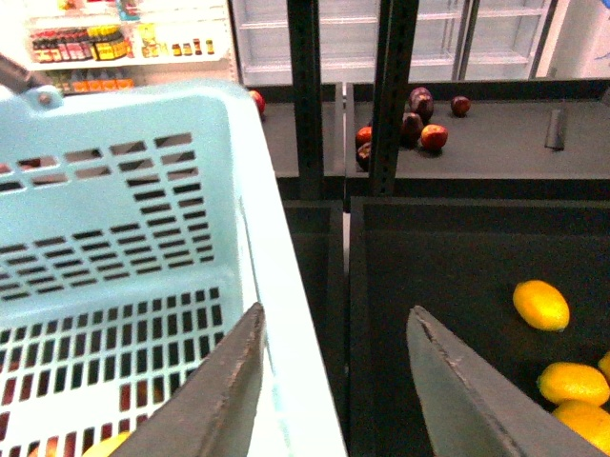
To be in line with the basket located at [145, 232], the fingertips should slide 14.7 cm left.
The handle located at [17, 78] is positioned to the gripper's left.
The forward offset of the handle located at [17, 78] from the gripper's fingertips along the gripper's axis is 16.0 cm.
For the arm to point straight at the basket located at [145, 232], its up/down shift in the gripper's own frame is 9.4 cm down.
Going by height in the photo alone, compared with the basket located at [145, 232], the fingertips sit lower.
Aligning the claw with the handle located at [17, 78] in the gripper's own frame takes 17.7 cm left and 3.8 cm up.
